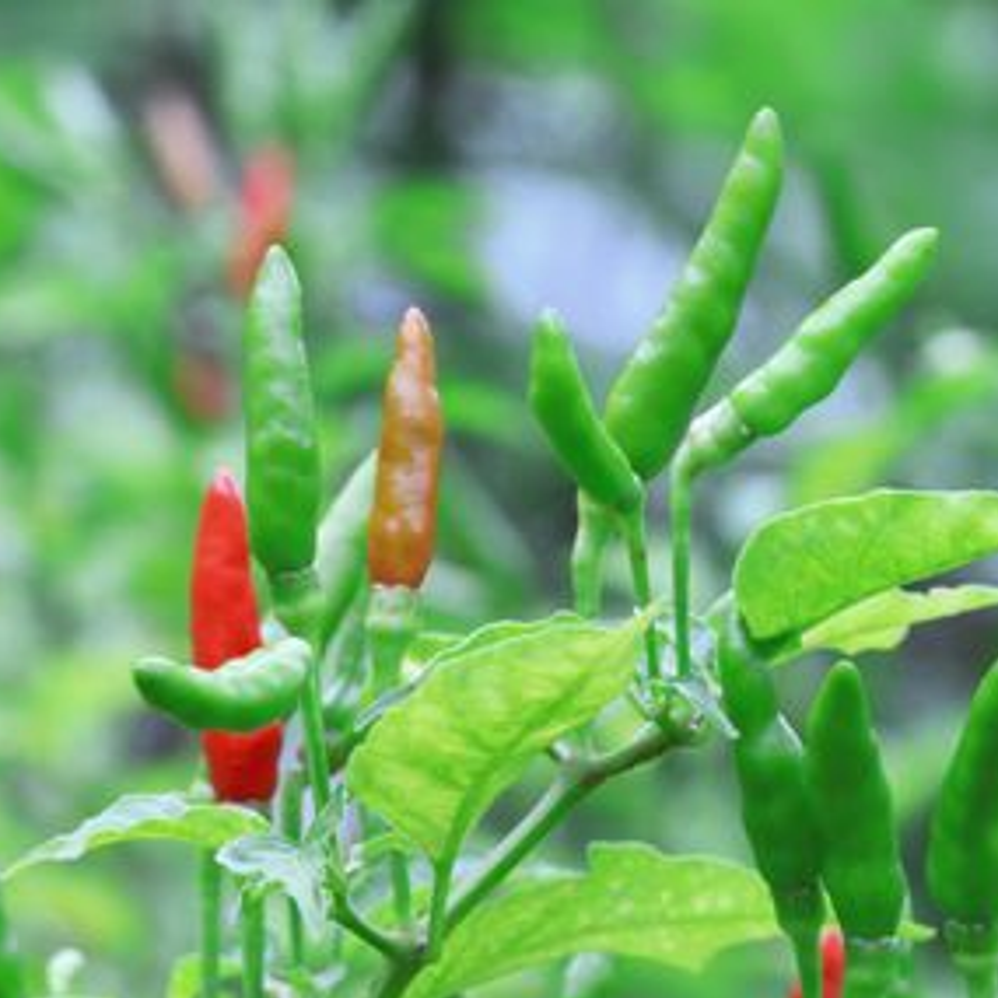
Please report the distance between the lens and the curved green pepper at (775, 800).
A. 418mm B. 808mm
A.

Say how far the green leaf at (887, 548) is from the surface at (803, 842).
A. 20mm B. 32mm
B.

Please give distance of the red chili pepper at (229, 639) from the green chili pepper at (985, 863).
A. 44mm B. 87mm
B.

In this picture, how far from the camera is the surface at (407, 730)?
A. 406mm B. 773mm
A.

